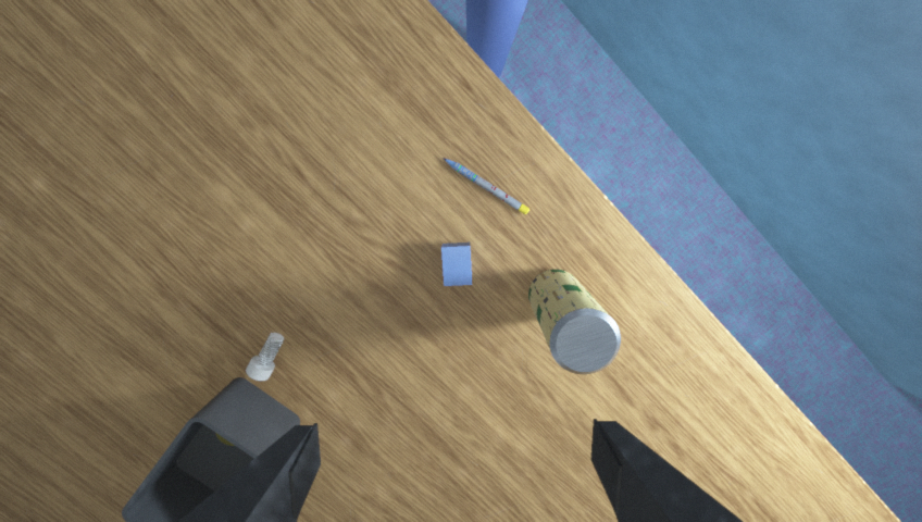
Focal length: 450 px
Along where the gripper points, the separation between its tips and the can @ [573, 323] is 16.9 cm.
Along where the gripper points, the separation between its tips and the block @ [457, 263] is 28.5 cm.
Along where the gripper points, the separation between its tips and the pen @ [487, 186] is 29.7 cm.
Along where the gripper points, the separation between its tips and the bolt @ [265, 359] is 29.4 cm.
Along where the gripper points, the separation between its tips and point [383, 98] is 30.9 cm.
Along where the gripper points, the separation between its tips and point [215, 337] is 31.4 cm.
